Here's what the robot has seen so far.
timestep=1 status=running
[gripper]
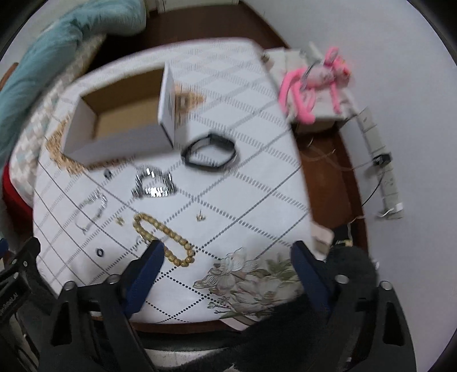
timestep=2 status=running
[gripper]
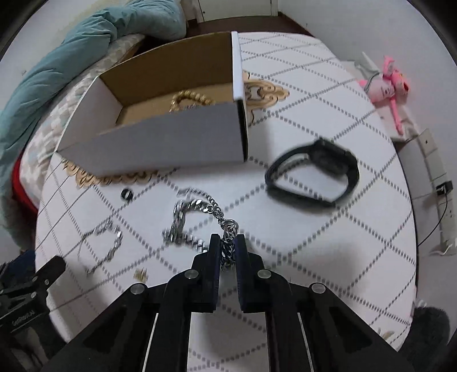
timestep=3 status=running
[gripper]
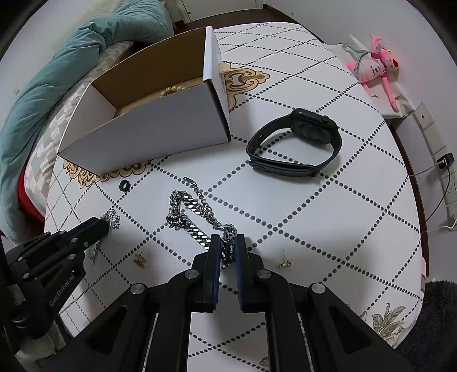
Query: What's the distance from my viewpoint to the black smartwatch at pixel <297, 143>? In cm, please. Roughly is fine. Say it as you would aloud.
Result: Fourteen centimetres.
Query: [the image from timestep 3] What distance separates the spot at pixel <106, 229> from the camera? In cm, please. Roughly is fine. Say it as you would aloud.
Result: Fifteen centimetres.
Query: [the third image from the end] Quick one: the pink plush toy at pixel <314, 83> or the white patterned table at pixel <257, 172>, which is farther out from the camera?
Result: The pink plush toy.
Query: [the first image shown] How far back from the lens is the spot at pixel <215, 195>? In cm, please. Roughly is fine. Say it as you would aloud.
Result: Twenty-four centimetres.
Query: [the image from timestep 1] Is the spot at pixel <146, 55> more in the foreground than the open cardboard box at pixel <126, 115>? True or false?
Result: False.
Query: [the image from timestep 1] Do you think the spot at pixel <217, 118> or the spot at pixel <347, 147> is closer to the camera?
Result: The spot at pixel <217, 118>.
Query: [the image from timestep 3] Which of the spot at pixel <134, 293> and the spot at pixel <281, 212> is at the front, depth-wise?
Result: The spot at pixel <134, 293>.
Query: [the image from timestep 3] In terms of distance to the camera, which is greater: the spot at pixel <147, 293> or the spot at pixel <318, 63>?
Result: The spot at pixel <318, 63>.
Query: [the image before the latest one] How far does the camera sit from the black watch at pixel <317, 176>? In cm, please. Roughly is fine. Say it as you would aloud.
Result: Thirteen centimetres.
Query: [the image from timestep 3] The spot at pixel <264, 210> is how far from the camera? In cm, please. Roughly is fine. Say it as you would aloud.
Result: Thirteen centimetres.
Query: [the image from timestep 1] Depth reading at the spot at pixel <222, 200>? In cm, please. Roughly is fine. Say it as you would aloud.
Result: Twenty-four centimetres.
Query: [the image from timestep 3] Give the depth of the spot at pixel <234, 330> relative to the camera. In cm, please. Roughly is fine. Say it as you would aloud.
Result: Eleven centimetres.
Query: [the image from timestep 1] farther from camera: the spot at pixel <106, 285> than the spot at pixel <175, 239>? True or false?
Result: False.
